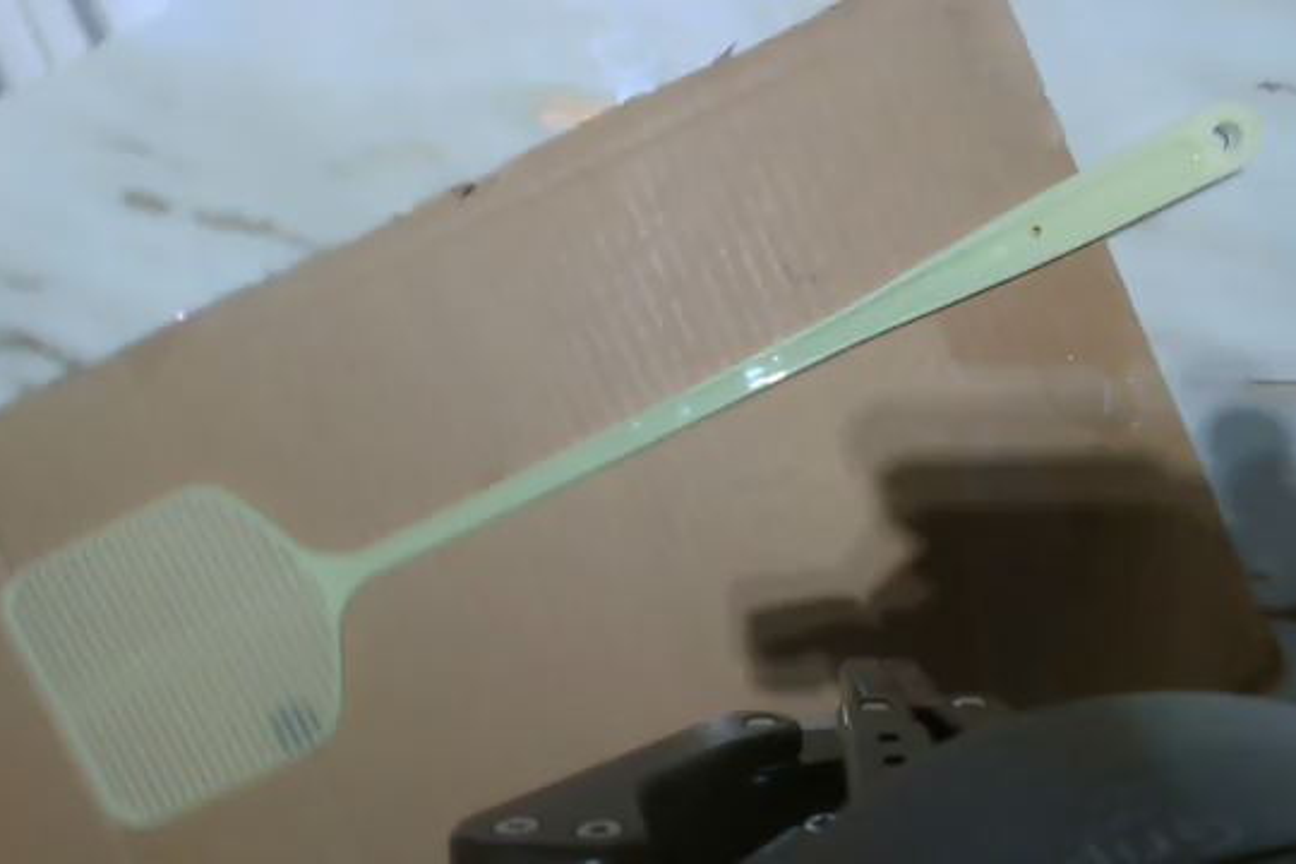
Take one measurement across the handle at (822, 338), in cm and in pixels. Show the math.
Real span ≈ 36.3 cm
Endpoints: (340, 580), (1257, 121)
Span in the image = √((1257 - 340)² + (580 - 121)²) = 1025 px
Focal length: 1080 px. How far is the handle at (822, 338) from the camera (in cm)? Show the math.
Distance = focal length · real span / span in the image = 1080 · 36.3 / 1025 = 38.2 cm
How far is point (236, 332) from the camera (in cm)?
40.2
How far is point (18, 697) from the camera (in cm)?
42.2
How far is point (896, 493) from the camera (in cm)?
39.0
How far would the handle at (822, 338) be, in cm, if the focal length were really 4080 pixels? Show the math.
Distance = focal length · real span / span in the image = 4080 · 36.3 / 1025 = 144.5 cm
